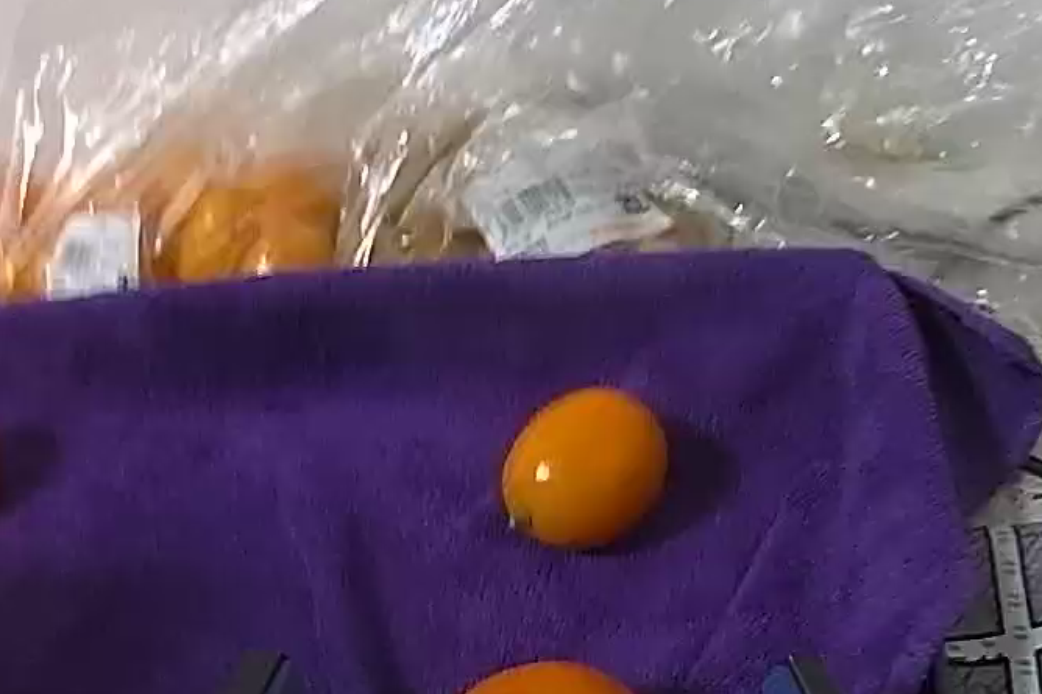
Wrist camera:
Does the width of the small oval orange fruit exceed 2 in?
no
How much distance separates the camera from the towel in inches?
8.6 in
